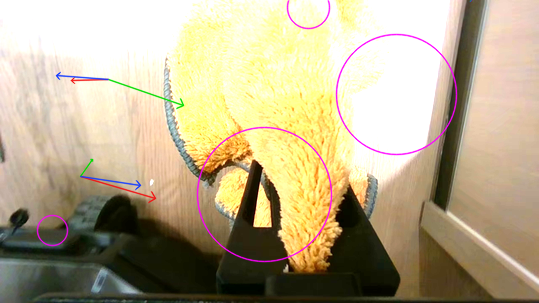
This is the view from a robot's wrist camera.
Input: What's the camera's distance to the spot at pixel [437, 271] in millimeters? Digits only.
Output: 605
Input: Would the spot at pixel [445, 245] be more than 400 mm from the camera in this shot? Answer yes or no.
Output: Yes
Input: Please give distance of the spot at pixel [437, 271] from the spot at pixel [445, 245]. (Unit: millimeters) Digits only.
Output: 175
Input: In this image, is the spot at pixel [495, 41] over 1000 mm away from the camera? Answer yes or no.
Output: No
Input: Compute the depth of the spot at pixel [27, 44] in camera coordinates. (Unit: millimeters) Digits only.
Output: 506
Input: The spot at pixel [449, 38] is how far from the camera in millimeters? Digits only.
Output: 497
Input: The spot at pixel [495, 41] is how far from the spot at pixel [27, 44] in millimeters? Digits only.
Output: 823
